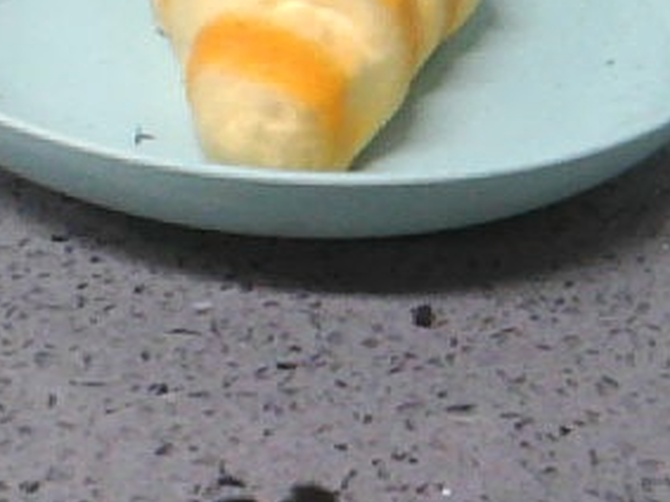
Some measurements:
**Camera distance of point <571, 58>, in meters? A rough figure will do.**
Around 0.27 meters.

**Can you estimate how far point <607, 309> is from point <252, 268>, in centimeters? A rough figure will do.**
Around 6 centimeters, point to point.

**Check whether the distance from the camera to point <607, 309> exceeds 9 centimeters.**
Yes.

